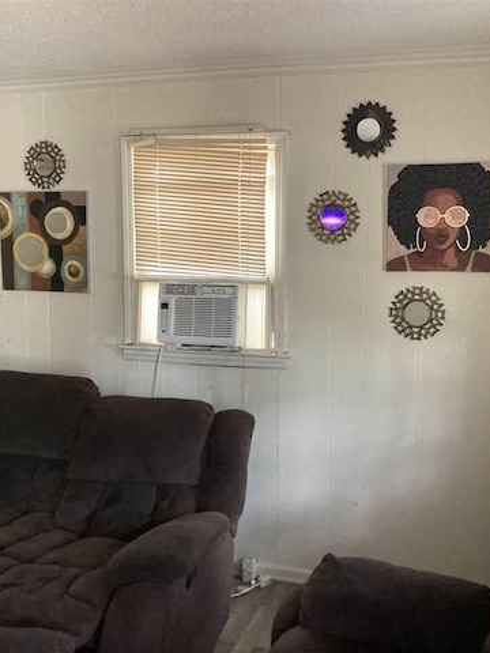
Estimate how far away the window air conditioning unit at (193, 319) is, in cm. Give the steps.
Edges: (158, 314), (238, 314)
Actual size ≈ 37.1 cm
Size in the image = 238 − 158 = 80 px
Focal length ≈ 670 px
Distance from the camera = focal length × actual size / size in the image = 670 × 37.1 / 80 = 310.7 cm
